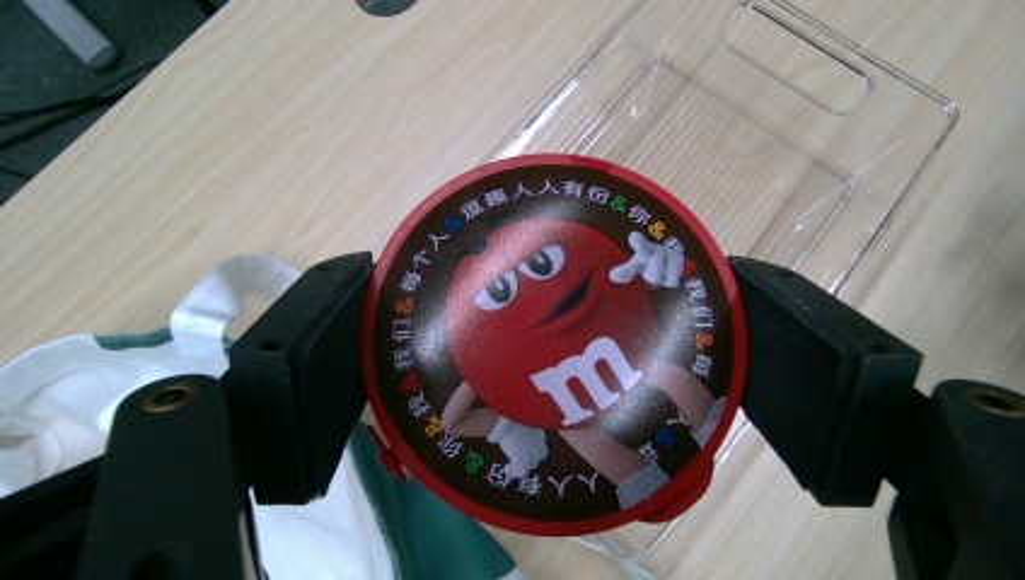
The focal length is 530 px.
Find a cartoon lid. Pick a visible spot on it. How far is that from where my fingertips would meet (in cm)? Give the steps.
Where the fingertips would meet: pixel (559, 299), depth ≈ 11.2 cm
Cartoon lid: pixel (557, 334), depth ≈ 8.1 cm
Ahead = object depth - fingertip depth = 8.1 - 11.2 = -3.1 cm
Right of the fingertips ≈ -0.3 cm
Down from the fingertips ≈ 0.5 cm
Distance = √(ahead² + right² + down²) = √((-3.1)² + (-0.3)² + 0.5²) = 3.2 cm
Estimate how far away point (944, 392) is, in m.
0.067
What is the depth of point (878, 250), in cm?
30.8
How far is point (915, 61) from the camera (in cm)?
33.9
